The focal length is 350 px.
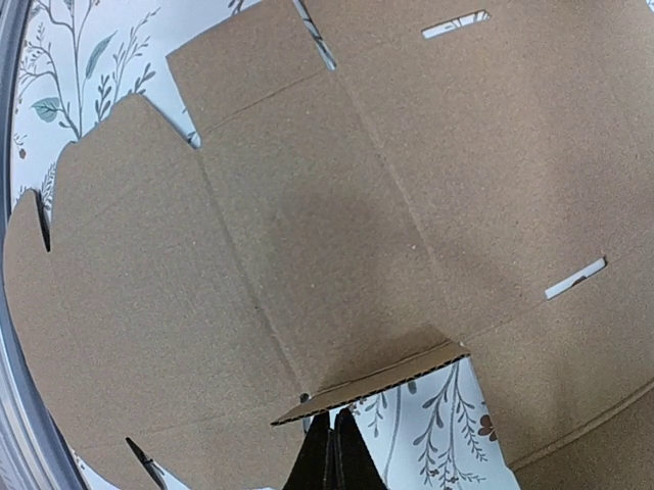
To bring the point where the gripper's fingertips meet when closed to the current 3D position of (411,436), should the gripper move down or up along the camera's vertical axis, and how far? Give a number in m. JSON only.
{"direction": "down", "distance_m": 0.023}

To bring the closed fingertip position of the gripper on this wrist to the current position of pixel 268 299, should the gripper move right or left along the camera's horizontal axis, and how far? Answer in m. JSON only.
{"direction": "left", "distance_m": 0.023}

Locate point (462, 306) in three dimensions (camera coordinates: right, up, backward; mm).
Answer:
(47, -22, -115)

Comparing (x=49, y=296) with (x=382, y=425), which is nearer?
(x=382, y=425)

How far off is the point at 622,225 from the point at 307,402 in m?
0.14

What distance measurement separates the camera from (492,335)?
0.371 feet

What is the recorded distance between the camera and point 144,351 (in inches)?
5.38

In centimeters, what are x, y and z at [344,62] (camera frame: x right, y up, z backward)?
(0.6, 6.6, -11.7)

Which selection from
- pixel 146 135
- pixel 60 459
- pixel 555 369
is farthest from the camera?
pixel 60 459

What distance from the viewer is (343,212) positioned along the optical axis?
0.12 metres

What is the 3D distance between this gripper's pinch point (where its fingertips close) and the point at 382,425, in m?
0.04

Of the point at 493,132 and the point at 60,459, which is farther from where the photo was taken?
the point at 60,459

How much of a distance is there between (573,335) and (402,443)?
0.260 feet

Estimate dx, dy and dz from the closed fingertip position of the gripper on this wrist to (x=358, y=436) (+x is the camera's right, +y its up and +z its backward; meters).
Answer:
(0.006, 0.006, 0.018)

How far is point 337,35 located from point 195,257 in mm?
102

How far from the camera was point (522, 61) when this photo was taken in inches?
4.16

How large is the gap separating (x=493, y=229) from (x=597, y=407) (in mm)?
95

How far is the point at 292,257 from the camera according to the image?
12.3 cm

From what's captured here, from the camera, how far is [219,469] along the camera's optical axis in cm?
13.4

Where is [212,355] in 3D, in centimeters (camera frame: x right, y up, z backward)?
(-4.7, -4.5, -13.1)

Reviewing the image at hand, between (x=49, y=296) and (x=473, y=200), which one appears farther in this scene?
(x=49, y=296)

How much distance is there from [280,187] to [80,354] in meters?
0.14

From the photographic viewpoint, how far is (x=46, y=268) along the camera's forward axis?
0.482 ft

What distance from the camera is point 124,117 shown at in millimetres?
133

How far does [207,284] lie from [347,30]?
0.367 feet

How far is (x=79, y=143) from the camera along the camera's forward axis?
0.455ft

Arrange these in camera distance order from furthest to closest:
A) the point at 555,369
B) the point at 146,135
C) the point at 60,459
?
1. the point at 60,459
2. the point at 146,135
3. the point at 555,369
